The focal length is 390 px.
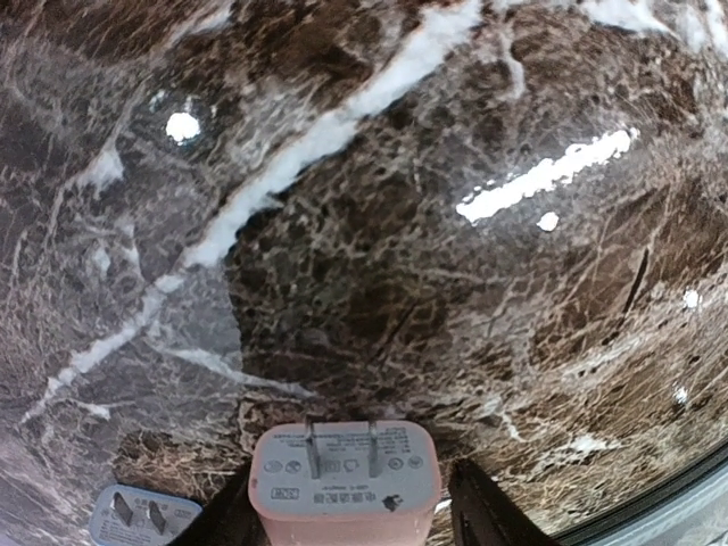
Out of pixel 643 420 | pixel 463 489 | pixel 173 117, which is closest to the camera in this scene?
pixel 173 117

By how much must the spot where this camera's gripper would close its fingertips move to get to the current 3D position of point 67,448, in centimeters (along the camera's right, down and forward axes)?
(-10.3, 0.7, 1.0)

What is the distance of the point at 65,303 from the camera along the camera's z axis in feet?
0.237

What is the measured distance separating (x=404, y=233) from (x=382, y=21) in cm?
3.6

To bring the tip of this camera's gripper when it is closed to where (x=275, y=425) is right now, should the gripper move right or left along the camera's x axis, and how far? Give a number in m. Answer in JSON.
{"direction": "left", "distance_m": 0.022}

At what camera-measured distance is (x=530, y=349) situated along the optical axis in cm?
8.2

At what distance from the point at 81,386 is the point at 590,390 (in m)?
0.140

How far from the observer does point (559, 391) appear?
0.296 ft

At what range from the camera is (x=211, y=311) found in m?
0.074

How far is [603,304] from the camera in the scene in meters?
0.077

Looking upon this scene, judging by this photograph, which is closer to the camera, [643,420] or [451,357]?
[451,357]

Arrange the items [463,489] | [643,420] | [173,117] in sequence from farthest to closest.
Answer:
[643,420] > [463,489] > [173,117]

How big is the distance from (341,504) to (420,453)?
0.070 ft

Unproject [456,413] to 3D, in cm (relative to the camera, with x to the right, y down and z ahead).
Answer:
(2.6, 3.5, 9.2)

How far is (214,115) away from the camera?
0.056 m

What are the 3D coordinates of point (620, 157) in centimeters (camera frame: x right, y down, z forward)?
(5.1, -2.2, 6.0)

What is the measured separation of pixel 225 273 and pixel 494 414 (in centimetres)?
7.4

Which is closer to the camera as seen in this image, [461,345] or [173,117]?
[173,117]

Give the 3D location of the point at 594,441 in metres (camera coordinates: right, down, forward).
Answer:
(0.080, 0.056, 0.105)

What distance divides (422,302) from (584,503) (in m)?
0.143

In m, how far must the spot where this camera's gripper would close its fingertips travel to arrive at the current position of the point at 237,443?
0.035

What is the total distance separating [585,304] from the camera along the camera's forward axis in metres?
0.077

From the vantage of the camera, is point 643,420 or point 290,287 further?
point 643,420

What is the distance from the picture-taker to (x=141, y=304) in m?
0.073

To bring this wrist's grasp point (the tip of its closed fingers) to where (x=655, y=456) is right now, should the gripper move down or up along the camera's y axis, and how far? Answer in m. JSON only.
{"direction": "down", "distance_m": 0.024}

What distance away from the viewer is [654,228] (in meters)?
0.067

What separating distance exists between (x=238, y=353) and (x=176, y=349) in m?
0.014
